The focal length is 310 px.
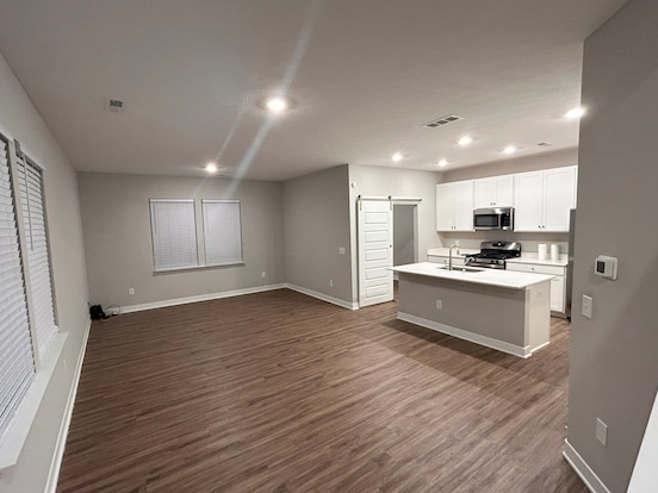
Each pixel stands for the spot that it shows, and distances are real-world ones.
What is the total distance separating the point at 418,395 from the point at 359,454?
0.94 metres

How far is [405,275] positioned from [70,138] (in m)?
4.71

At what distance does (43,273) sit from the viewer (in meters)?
2.33

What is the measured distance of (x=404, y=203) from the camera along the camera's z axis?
256 inches

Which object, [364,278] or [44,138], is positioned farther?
[364,278]

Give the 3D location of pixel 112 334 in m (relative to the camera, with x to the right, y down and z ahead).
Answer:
(-3.34, 1.35, 4.60)

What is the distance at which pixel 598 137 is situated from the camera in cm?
179

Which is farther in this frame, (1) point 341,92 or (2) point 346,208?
(2) point 346,208

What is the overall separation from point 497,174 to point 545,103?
349 cm

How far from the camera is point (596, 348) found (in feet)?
6.01

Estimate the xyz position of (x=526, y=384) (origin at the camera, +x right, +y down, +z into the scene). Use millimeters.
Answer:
(1866, 1311, 3019)

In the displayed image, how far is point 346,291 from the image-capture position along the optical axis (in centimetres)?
575

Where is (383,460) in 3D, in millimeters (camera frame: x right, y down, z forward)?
(355, 1427, 2072)

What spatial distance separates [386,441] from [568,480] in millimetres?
1075

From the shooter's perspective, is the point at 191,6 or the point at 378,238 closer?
the point at 191,6

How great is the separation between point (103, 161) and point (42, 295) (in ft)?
10.2

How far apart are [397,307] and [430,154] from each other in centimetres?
262

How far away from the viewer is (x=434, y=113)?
3.07 m

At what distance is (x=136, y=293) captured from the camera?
19.2 feet

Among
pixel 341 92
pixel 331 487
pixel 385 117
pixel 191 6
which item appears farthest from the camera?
pixel 385 117

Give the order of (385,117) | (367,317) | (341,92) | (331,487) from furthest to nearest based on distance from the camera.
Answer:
(367,317) → (385,117) → (341,92) → (331,487)

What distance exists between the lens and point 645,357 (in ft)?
4.98

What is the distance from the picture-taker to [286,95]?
2.47 metres
